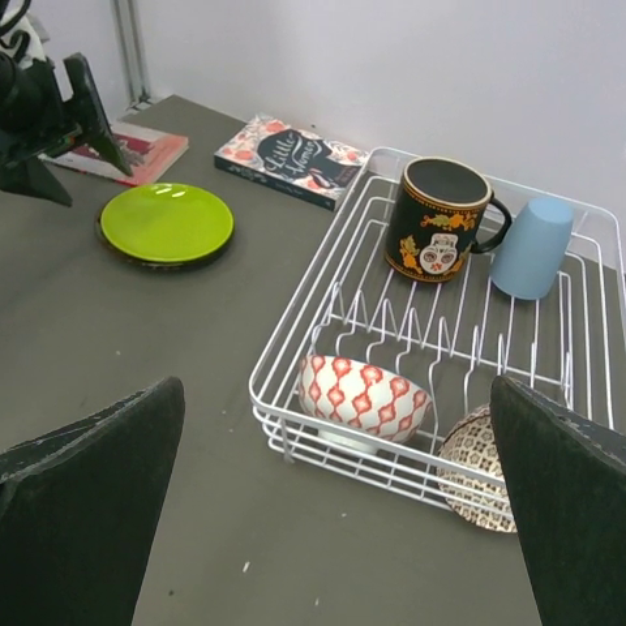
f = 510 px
### Suppose the black mug seen at (444, 196) was the goal and the gripper had been traveling to the left as the camera sees it. Has it overshot or stopped short?
Overshot.

### To blur out the part of the beige patterned bowl seen at (470, 446) for privacy, which half of the image can stay sharp, left or right?
Left.

